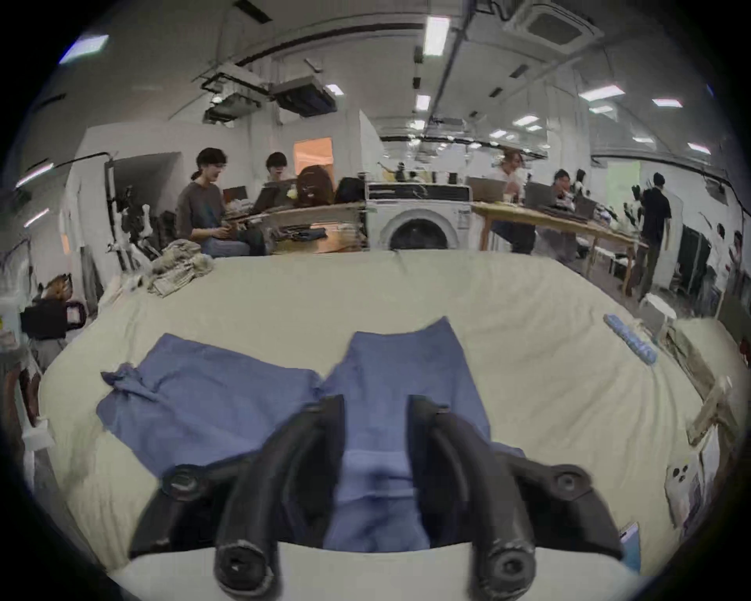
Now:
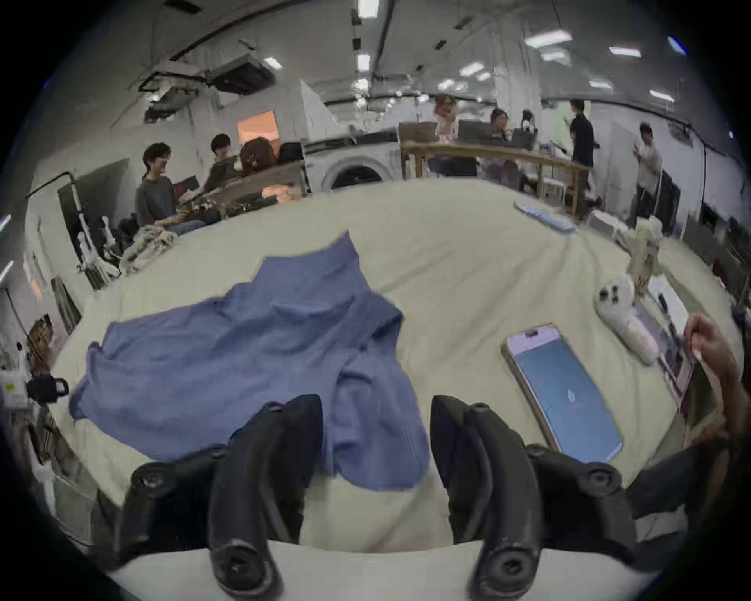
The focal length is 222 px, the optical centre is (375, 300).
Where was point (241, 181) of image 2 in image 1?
[294, 210]
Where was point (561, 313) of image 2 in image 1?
out of view
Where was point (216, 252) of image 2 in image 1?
[256, 323]
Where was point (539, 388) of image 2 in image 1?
out of view
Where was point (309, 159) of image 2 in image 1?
[372, 202]
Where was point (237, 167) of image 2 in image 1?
[291, 195]
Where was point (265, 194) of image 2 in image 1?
[314, 225]
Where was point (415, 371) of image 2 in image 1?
out of view
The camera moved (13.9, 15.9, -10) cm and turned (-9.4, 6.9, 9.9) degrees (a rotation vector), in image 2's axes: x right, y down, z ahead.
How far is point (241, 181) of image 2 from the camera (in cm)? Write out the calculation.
Same point in image 1: (294, 210)
Lens distortion: too large to triangulate
Estimated depth ≈ 115.8 cm
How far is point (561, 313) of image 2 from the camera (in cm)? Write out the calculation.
Same point in image 1: out of view, so can't triangulate
Estimated depth ≈ 20.8 cm
